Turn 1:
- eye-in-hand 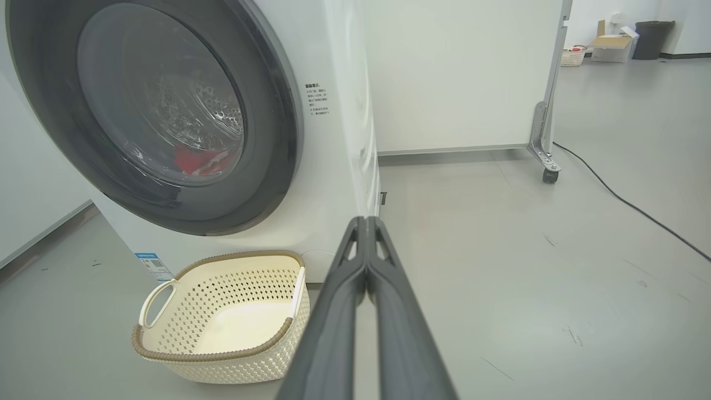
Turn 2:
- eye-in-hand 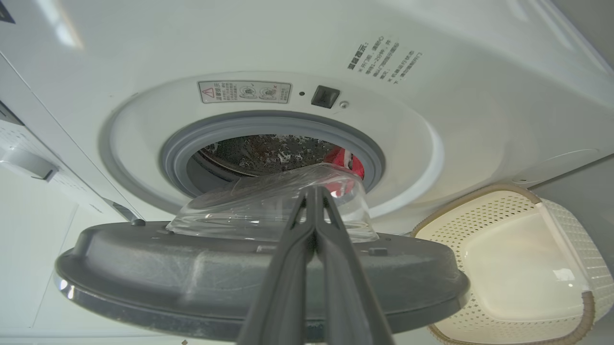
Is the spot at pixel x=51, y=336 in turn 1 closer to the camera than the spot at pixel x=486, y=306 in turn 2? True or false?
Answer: false
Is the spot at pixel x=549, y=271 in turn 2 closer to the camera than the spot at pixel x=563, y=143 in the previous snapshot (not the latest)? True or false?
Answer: true
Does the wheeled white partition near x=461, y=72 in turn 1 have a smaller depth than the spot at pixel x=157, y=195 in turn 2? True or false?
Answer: false
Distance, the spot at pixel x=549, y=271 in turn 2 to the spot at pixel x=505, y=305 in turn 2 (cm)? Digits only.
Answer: 9.1
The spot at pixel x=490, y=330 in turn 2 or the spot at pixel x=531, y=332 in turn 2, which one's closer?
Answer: spot at pixel x=531, y=332 in turn 2
